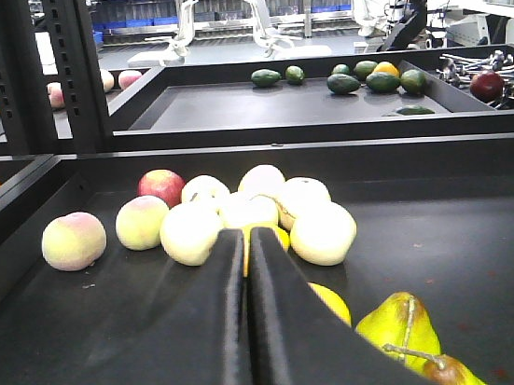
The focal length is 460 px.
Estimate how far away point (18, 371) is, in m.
0.467
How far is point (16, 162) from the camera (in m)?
0.853
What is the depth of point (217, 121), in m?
1.178
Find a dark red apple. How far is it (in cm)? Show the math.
Pixel: (486, 86)
Edge pixels: (475, 74), (498, 97)
Size in the image = √((498 - 475)² + (97 - 74)²) = 33 px
Physical size ≈ 7.8 cm
Depth = focal length · physical size / size in the image = 460 · 7.8 / 33 = 108.7 cm
